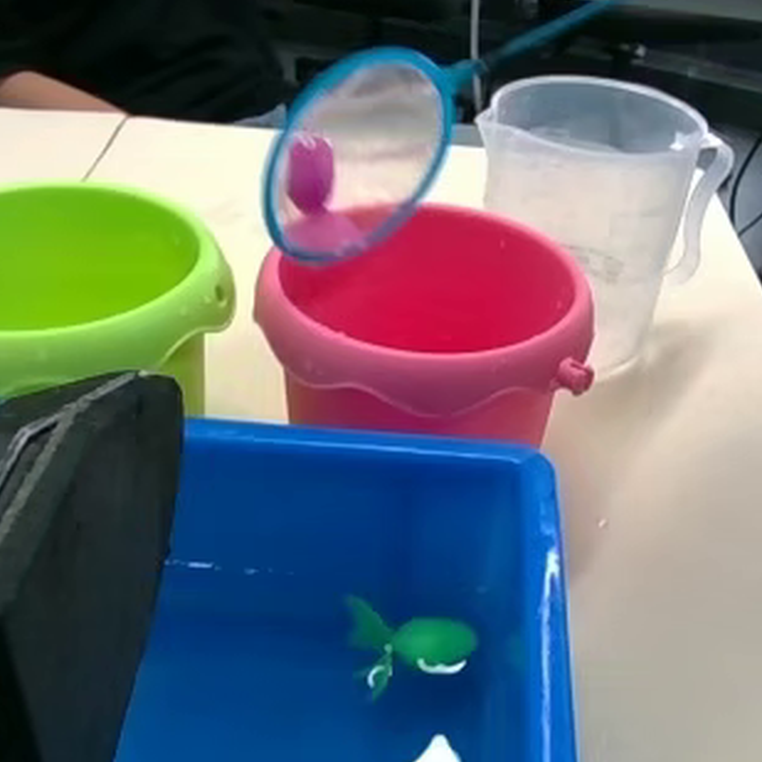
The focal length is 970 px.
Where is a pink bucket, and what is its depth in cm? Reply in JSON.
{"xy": [447, 331], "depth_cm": 37.8}
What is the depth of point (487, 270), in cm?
36.6
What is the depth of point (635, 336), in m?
0.45
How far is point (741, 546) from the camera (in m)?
0.37
